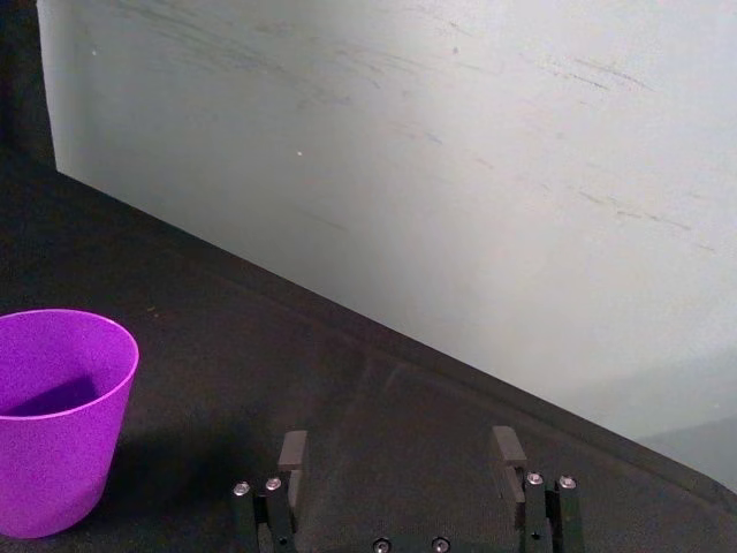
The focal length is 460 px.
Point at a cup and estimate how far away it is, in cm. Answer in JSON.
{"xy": [57, 416], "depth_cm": 15.2}
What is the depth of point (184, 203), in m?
0.815
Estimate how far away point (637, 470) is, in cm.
34.9
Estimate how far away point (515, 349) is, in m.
0.715
